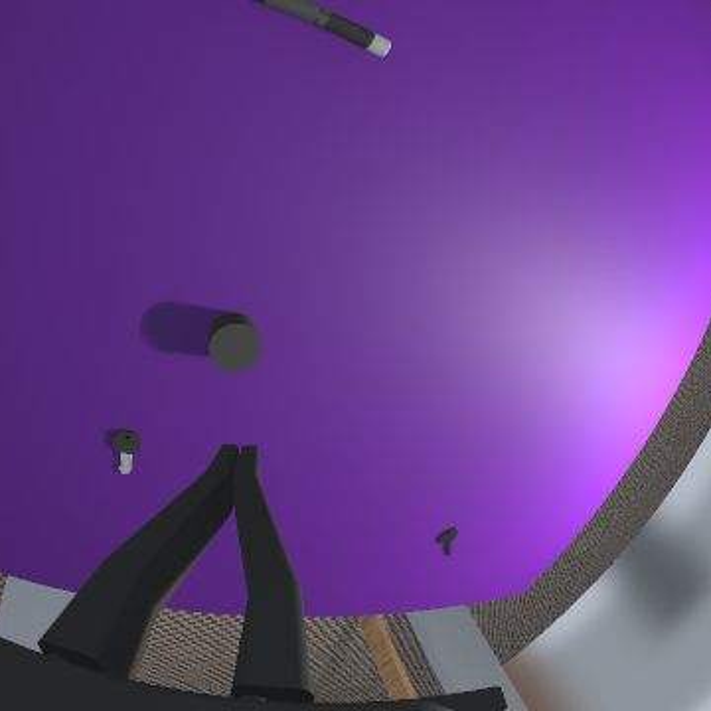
### How far ahead along the tool axis is the key located at column 449, row 538 from the TCP (millimetres)?
211

### The gripper must shift which way to line up with the cap located at column 234, row 342, left or right?
left

### How far ahead of your fingertips is the cap located at column 234, row 342, counting only the way the gripper faces (millimetres)?
94

### What's the remaining forward stroke to the key located at column 127, row 447 (millimetres)?
101

### Am I to the right of the key located at column 127, row 447, meaning I should slide left?
Yes.

### Is the key located at column 449, row 538 on the left or right of the gripper as seen in the photo?
right

### remaining end effector advance to the marker located at column 332, row 24 (millimetres)?
86

